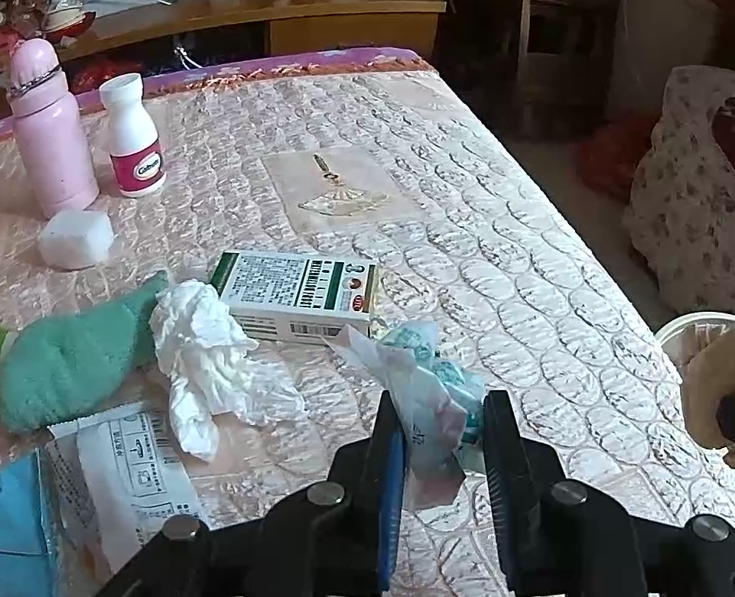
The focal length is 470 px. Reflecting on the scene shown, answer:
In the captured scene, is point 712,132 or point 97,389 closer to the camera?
point 97,389

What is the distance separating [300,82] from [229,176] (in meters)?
0.247

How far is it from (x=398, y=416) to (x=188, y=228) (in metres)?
0.309

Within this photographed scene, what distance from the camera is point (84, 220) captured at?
32.6 centimetres

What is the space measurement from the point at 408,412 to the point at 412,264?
0.232 metres

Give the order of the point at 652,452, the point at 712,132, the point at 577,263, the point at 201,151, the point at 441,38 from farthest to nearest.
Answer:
the point at 441,38
the point at 712,132
the point at 201,151
the point at 577,263
the point at 652,452

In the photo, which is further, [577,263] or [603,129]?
[603,129]

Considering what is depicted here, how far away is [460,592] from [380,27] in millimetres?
1442

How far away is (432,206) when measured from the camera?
0.386m

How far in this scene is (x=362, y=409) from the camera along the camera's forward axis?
255mm

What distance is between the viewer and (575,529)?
6.5cm

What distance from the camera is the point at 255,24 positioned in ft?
4.005

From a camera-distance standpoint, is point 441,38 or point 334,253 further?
point 441,38

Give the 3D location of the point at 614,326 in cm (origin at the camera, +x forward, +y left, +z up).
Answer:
(29.3, -17.0, -2.1)

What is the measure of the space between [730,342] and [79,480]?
0.972ft

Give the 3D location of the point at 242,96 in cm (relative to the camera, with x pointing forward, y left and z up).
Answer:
(55.2, 16.8, 25.5)

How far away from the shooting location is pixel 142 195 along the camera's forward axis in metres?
0.397

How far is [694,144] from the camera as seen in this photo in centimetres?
69.9

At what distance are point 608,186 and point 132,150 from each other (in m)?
1.203

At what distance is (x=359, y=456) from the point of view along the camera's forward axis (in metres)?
0.094

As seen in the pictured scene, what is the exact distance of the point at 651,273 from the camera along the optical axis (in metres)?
0.966

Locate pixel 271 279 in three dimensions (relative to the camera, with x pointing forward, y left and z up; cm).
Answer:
(28.4, 5.9, 1.1)

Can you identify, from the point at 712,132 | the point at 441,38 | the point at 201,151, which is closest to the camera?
the point at 201,151
